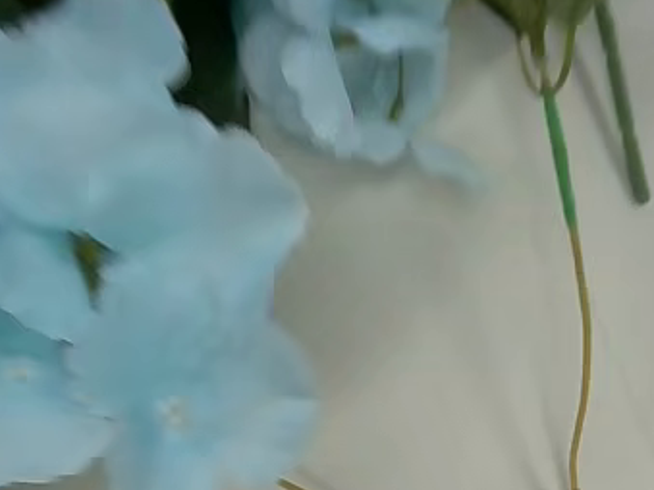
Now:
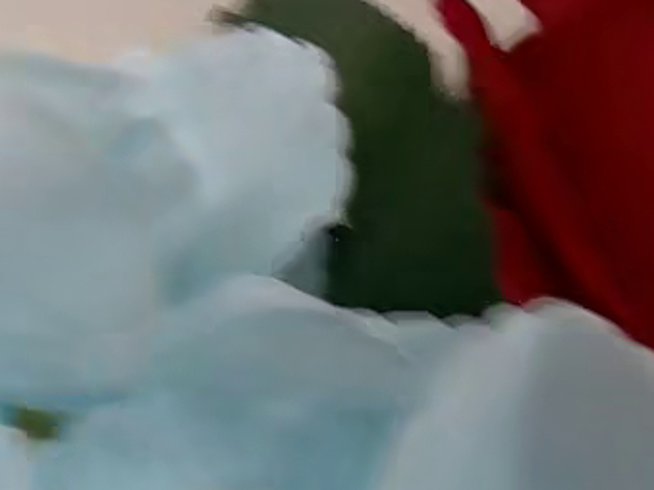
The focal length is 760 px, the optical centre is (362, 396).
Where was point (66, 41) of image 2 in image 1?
out of view
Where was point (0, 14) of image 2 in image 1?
out of view
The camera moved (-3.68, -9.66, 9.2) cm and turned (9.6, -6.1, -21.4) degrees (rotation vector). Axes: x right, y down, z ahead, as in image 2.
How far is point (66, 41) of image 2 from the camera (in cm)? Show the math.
Match in image 1: out of view, so can't triangulate
Depth by eye ≈ 10.1 cm
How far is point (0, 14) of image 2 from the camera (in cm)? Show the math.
Match in image 1: out of view, so can't triangulate
Depth by eye ≈ 9.8 cm
